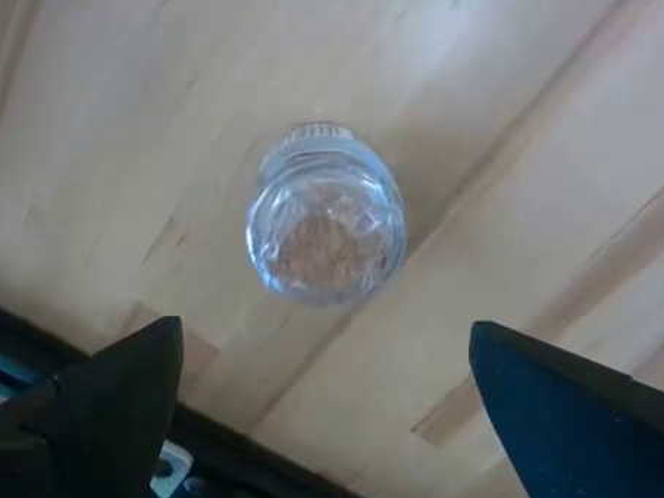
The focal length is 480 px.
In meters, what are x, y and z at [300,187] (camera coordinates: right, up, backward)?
(-0.008, 0.015, -0.119)

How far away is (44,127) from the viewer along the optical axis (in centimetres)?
15.3

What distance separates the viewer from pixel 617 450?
2.75 inches

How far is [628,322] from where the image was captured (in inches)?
7.48

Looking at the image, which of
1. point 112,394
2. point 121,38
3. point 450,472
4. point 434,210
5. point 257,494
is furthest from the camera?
point 450,472

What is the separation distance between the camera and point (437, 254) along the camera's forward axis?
0.176 metres

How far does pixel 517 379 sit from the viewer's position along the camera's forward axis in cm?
9.2

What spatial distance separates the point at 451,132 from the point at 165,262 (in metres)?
0.111

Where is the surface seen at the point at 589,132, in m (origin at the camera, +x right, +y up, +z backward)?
(0.082, 0.037, -0.161)

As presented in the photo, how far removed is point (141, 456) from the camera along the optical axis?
81 mm

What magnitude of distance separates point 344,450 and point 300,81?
157 millimetres

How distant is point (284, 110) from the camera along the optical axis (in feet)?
0.507

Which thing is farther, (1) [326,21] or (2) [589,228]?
(2) [589,228]

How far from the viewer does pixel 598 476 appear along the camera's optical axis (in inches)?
2.89

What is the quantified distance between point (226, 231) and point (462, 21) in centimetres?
10.1

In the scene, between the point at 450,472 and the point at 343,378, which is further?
the point at 450,472

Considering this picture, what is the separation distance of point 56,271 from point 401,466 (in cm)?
17.1
